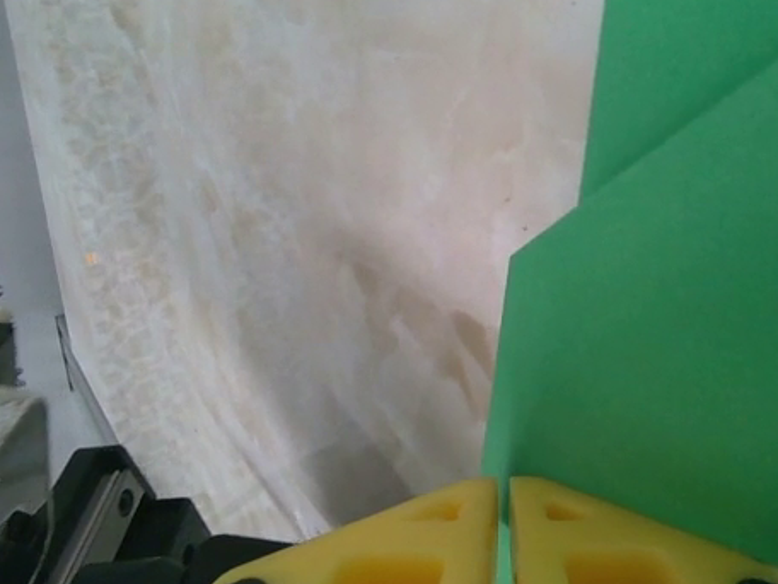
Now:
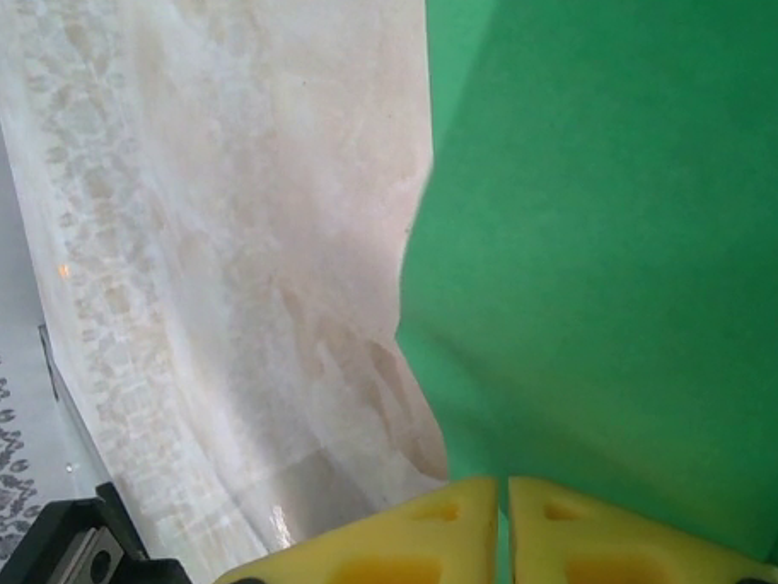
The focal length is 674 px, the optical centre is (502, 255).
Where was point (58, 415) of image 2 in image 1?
[73, 406]
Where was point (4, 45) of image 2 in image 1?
[37, 33]
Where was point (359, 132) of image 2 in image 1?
[458, 104]
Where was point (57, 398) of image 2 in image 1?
[71, 389]
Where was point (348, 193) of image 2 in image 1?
[442, 166]
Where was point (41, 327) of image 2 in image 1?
[59, 317]
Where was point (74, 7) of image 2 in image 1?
out of view
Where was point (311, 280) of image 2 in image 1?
[390, 255]
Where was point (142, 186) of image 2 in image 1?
[193, 169]
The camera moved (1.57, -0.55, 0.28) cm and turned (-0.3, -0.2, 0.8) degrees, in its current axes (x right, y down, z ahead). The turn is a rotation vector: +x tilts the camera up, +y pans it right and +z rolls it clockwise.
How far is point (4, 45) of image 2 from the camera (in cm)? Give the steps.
Same point in image 1: (37, 33)
Lens distortion: too large to triangulate
Depth by eye ≈ 36.8 cm
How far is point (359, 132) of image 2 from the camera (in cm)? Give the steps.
Same point in image 1: (458, 104)
Lens distortion: small
With the camera's turn undone = (458, 104) rotated by (0.3, 0.2, -0.8) degrees = (458, 101)
Disparity in x = 458 − 359 = 99 px
Pixels from centre = 458 − 502 = -44 px
Depth = (focal length × move right − pixels from centre × move ahead) / disparity = (674 × 1.57 − (-44) × 0.28) / 99 = (1058.18 − (-12.32)) / 99 = 1070.5 / 99 = 10.8 cm
